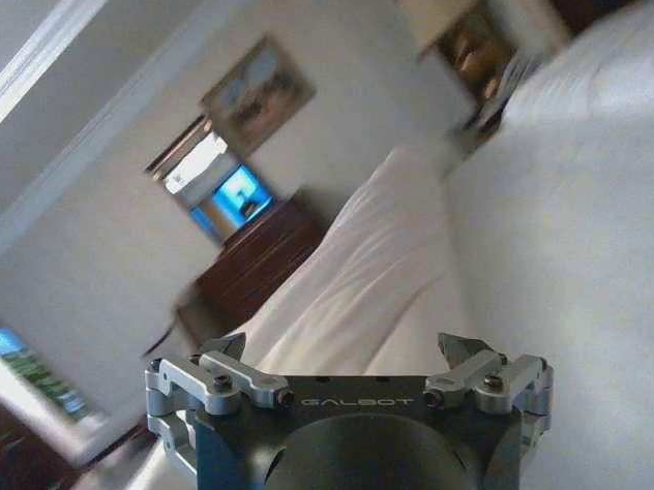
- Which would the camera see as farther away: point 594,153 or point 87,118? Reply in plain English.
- Probably point 87,118.
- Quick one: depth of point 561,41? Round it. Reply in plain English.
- It's roughly 1.7 m from the lens.
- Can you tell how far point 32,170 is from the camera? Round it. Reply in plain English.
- 3.2 m from the camera.
